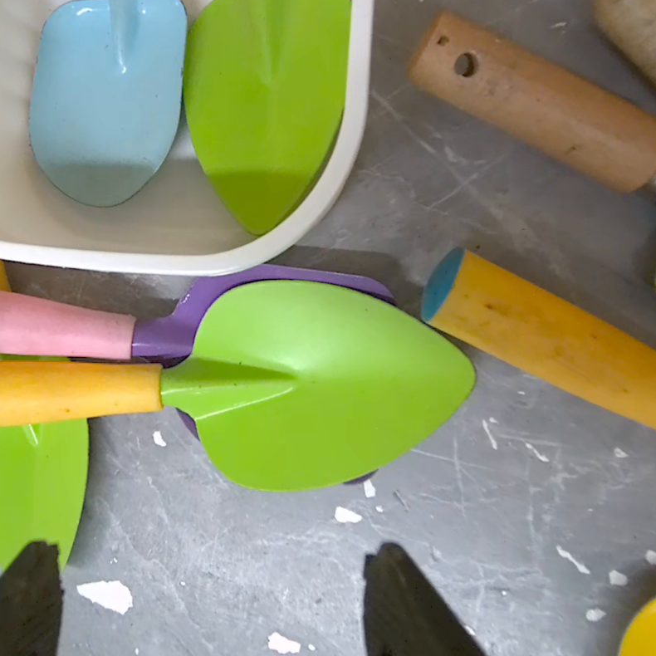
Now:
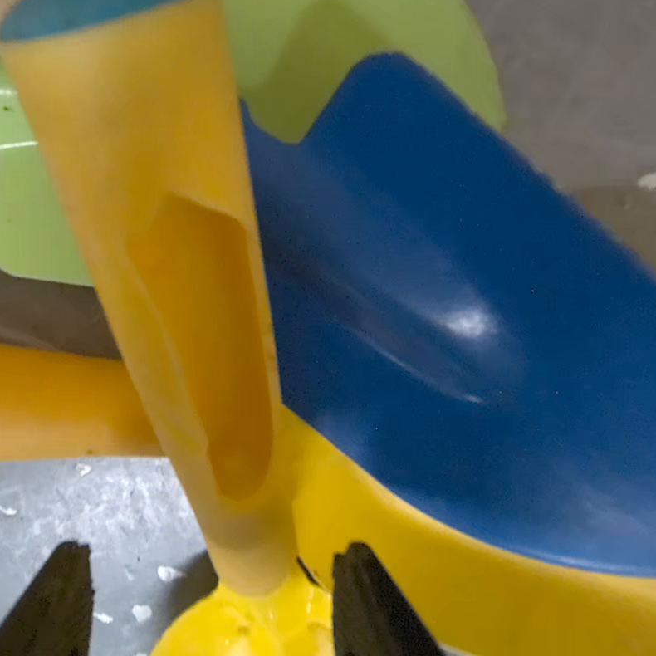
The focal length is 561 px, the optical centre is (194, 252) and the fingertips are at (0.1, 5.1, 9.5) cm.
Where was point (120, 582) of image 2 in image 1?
[609, 548]
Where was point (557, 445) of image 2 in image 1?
out of view
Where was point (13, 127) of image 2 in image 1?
out of view
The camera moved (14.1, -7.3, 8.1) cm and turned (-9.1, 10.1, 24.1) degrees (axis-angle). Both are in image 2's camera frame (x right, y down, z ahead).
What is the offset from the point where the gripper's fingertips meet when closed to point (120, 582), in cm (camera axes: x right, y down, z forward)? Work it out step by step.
Same point in image 1: (609, 548)
Lens distortion: small
With the camera's turn undone = (609, 548) rotated by (9.1, -10.1, -24.1) degrees = (513, 276)
Parallax in x = 513 - 120 = 393 px
Pixels from centre = 513 - 194 = 319 px
Depth = (focal length * move right - pixels from centre * move ahead) / parallax = (561 * 14.1 - 319 * 8.1) / 393 = (7910.1 - 2583.9) / 393 = 5326.2 / 393 = 13.6 cm
Right of the camera ≈ -1.8 cm
Down from the camera ≈ 7.5 cm
From the fingertips = (right, down, depth) - fingertips = (-1.8, 7.5, 13.6) - (0.1, 5.1, 9.5) = (-1.9, 2.4, 4.1) cm
Between the fingers? no
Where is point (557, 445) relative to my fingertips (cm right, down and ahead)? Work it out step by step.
Same point in image 1: out of view, so can't triangulate
Estimated depth ≈ 9.4 cm
Right of the camera ≈ 6.1 cm
Down from the camera ≈ 3.0 cm
From the fingertips = (right, down, depth) - fingertips = (6.1, 3.0, 9.4) - (0.1, 5.1, 9.5) = (6.0, -2.1, -0.1) cm
Between the fingers? no
